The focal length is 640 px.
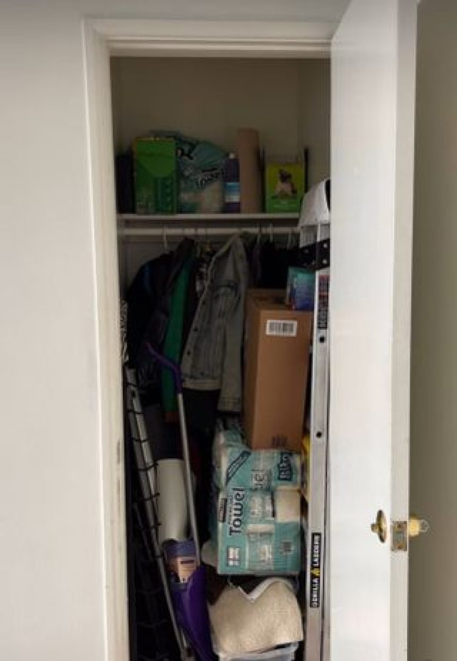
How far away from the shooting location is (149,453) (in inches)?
91.3

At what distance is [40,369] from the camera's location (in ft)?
5.25

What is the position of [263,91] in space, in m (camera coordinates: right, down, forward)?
(0.17, -1.14, 3.03)

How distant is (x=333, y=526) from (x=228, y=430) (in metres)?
0.77

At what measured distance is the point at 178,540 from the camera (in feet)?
7.59

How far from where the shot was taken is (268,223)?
2.93 metres

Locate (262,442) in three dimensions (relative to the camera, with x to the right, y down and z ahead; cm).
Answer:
(11, 38, 216)

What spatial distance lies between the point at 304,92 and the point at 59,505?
2.11 meters

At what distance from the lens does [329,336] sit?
1.78 metres

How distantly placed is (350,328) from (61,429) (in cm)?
77

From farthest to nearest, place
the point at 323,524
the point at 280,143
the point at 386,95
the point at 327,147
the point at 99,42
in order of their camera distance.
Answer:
the point at 280,143 → the point at 327,147 → the point at 323,524 → the point at 99,42 → the point at 386,95

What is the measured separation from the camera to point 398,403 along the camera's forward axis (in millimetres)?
1161

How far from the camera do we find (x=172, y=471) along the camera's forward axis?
94.6 inches

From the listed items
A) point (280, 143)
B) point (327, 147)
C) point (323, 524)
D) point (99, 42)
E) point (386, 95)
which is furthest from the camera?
point (280, 143)

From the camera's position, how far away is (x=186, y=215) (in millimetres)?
2770

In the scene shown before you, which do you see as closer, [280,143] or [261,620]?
[261,620]

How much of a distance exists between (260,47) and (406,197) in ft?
2.28

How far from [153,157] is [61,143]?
4.12 feet

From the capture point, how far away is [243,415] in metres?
2.50

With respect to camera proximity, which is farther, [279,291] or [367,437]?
[279,291]

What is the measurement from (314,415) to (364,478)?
59cm

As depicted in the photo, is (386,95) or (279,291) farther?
(279,291)

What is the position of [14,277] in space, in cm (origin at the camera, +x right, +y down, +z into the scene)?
(-53, -13, 157)
